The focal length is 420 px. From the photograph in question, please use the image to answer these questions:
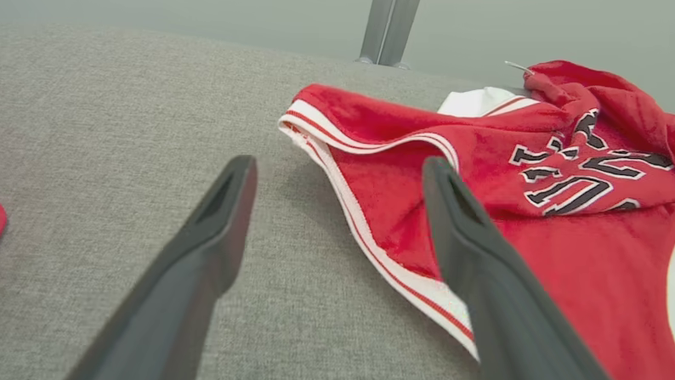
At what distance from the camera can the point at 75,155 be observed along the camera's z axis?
224 millimetres

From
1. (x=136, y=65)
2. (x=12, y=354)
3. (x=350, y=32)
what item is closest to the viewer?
(x=12, y=354)

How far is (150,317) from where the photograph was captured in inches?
2.56

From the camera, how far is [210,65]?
0.327 m

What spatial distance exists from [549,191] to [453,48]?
0.514 meters

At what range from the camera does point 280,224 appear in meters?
0.212

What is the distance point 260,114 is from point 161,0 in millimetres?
474

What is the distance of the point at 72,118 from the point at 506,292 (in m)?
0.265

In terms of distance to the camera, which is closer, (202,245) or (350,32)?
(202,245)

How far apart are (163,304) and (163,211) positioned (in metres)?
0.151

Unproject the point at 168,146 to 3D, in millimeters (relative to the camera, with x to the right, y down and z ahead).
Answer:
(-99, -26, 240)

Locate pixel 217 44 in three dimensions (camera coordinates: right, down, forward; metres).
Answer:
(-0.112, -0.135, 0.371)

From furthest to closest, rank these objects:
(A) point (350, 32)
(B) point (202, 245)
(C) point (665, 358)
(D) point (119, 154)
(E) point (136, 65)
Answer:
(A) point (350, 32)
(E) point (136, 65)
(D) point (119, 154)
(C) point (665, 358)
(B) point (202, 245)

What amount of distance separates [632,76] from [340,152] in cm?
77.1

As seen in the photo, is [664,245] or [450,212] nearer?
[450,212]

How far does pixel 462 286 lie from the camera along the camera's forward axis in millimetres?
83

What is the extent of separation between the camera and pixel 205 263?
75 millimetres

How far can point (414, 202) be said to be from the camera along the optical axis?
21.6cm

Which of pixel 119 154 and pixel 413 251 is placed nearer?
pixel 413 251

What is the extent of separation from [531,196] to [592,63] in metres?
0.623

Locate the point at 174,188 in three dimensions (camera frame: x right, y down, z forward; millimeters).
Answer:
(-86, -1, 218)

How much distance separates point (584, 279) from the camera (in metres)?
0.218

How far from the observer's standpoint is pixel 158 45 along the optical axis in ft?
1.138
